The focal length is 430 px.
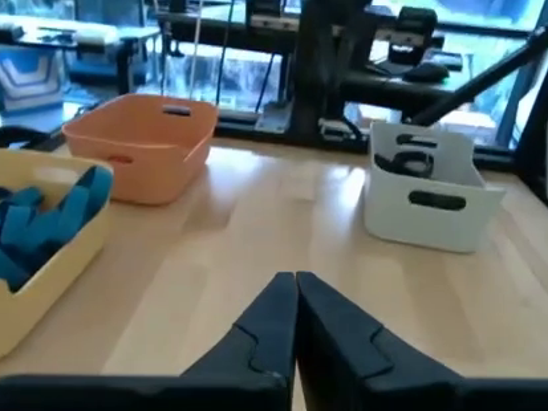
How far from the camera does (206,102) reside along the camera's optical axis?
2.052 feet

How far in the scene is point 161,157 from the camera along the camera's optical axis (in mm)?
465

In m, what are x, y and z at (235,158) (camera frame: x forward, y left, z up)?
(0.654, 0.059, 0.071)

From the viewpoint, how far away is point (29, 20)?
2.25 metres

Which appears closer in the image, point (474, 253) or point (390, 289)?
point (390, 289)

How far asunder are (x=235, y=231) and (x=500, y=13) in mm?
3606

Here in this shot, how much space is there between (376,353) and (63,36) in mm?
2303

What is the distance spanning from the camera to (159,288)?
375mm

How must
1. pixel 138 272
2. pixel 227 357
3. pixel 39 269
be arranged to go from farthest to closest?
pixel 138 272 > pixel 39 269 > pixel 227 357

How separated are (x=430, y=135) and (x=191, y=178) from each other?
1.099ft

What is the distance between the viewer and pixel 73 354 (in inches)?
11.83

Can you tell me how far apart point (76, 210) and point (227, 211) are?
0.658 feet

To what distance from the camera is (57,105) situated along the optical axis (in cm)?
345.9

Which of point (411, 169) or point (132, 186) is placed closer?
point (132, 186)

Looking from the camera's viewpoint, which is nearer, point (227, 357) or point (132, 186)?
point (227, 357)

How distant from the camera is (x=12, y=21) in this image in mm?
2150

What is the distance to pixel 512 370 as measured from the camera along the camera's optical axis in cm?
33.4

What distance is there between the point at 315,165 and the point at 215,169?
0.506 feet

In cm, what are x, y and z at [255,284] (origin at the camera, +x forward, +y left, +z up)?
(39.4, 1.7, -7.3)

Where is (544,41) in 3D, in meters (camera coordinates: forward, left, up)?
(0.617, -0.378, 0.229)

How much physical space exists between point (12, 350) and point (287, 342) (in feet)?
1.02

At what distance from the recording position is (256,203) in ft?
1.75

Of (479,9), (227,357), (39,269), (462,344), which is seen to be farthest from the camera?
(479,9)
